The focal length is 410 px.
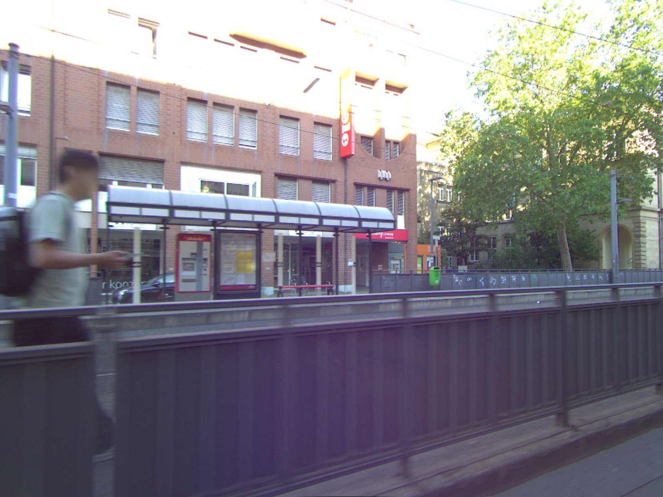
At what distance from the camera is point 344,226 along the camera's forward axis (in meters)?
13.7

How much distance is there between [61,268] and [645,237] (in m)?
44.9

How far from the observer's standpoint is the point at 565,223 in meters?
33.1

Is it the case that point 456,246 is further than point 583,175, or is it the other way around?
point 456,246

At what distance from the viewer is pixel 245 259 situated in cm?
1276

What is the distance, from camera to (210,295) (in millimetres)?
12324

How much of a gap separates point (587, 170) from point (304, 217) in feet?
74.6

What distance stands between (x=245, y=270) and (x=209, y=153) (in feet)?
35.1

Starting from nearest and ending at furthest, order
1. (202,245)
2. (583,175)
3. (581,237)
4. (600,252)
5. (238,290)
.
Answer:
(202,245), (238,290), (583,175), (581,237), (600,252)

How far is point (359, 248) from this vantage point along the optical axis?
3238 cm

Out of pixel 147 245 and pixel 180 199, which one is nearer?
pixel 180 199

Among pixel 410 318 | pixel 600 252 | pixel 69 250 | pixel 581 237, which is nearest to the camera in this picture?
pixel 69 250

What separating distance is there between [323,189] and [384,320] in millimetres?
15581

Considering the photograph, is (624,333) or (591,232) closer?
(624,333)

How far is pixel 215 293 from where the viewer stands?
12342 mm

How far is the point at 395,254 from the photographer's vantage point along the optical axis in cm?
3082

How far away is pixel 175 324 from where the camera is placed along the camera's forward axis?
9666 mm

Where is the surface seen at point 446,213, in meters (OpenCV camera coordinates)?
(12.71, -3.65, 44.47)

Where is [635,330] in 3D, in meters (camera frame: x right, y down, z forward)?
(2.63, 0.69, 3.42)

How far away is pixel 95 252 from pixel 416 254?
101ft

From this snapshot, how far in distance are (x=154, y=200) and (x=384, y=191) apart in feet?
60.8

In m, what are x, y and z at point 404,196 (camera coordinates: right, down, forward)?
(4.96, -3.35, 27.46)

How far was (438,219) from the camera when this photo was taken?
4382 cm
